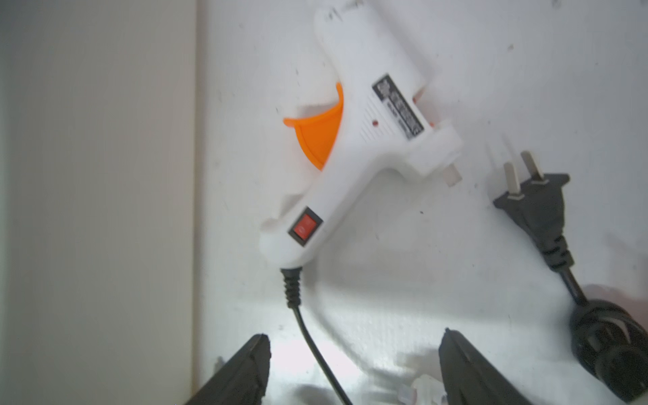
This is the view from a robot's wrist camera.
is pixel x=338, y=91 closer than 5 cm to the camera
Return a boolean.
False
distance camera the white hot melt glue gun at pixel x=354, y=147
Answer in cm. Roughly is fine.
10
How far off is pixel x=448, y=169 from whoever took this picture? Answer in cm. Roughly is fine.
12
